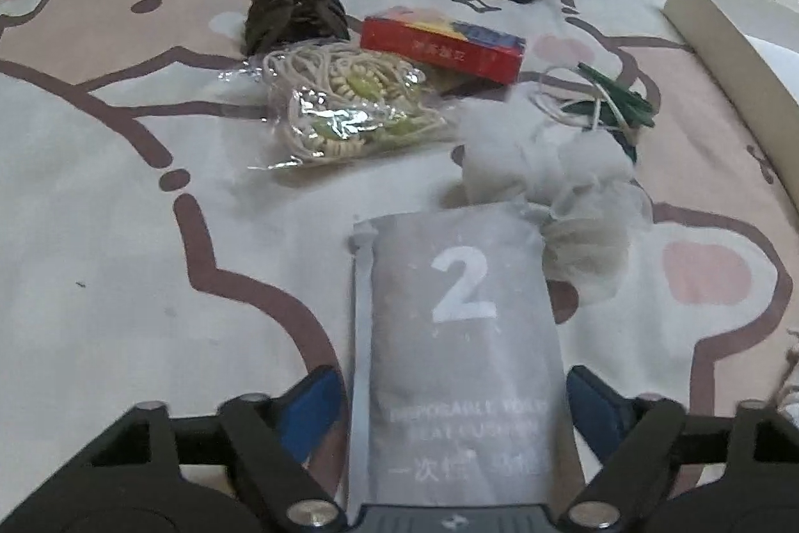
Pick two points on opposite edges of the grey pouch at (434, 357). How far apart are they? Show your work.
Actual span ≈ 6.5 cm
Edge pixels: (355, 360), (560, 354)
Apparent span = sqrt((560 - 355)^2 + (360 - 354)^2) = 205 px
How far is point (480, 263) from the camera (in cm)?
15.5
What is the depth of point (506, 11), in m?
0.319
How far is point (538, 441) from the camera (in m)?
0.126
